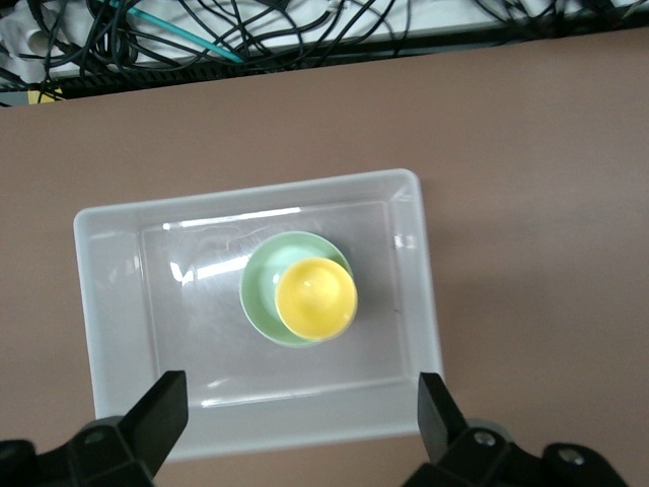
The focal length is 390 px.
For this image, is the point at <362, 124> less than 30 centimeters away from the camera? Reply YES or NO. Answer: NO
What distance is the point at <571, 439> from the camera at? Reply in plain English. Answer: The depth is 45.6 centimeters.
From the camera, how far is the point at <580, 127>? Reply in plain English. Answer: The camera is 46.0 centimeters from the point at <580, 127>.
Estimate, in the real 3D scene, the distance from the point at <312, 15> to the point at <46, 186>. Reply in plain English. Answer: About 37.8 centimeters, straight-line.
the point at <46, 186> further than 30 centimeters from cam
Reply YES or NO. Answer: YES
